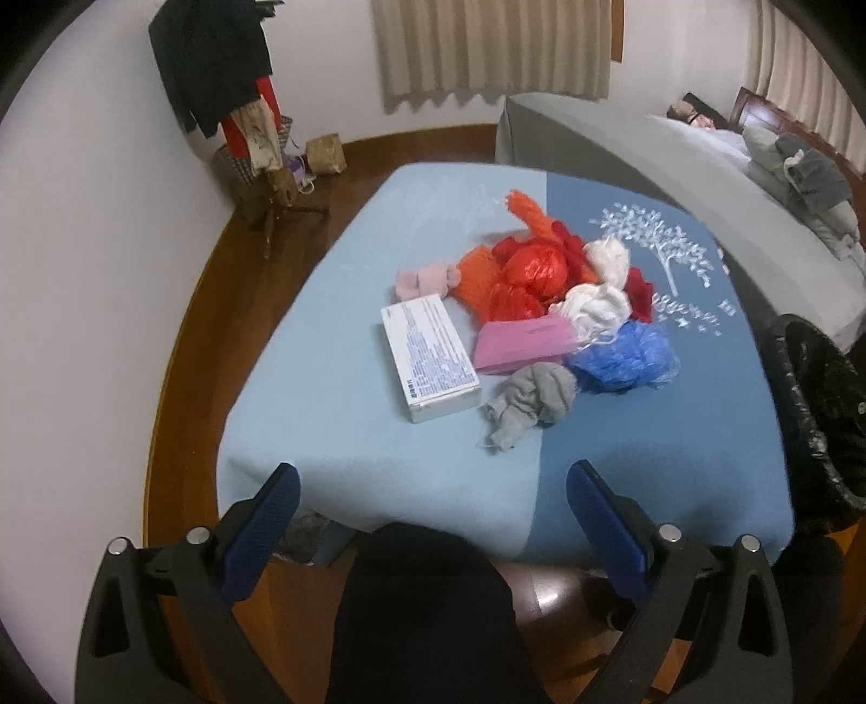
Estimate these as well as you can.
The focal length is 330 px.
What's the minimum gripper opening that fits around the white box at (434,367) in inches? Around 2.2 inches
